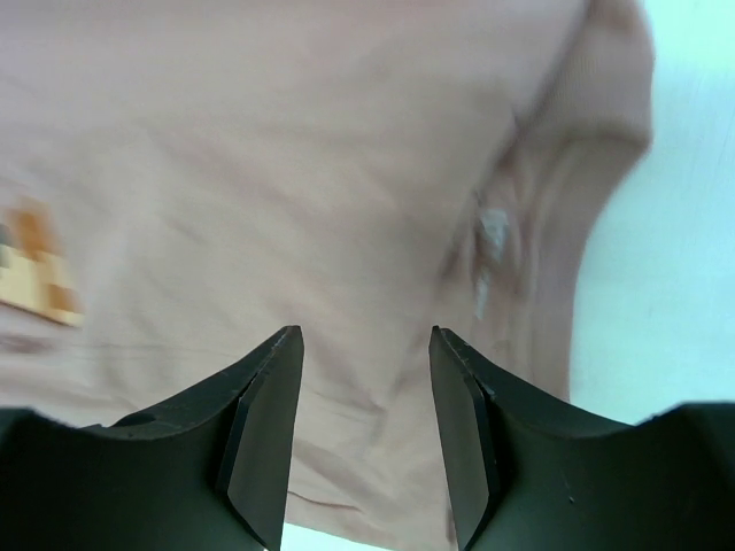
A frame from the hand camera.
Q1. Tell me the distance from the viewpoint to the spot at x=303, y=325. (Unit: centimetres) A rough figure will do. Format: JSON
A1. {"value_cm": 24}

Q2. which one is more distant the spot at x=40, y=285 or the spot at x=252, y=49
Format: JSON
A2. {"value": "spot at x=40, y=285"}

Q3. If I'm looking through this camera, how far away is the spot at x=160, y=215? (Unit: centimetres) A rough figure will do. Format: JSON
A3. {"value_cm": 23}

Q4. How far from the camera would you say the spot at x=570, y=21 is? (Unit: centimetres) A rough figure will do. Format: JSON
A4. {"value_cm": 19}

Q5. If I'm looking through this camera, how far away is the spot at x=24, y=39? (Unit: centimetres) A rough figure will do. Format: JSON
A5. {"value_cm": 21}

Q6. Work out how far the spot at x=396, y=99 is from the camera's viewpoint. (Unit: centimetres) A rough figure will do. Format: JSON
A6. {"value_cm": 20}

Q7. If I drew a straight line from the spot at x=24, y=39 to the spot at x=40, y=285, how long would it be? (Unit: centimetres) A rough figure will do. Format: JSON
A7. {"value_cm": 12}

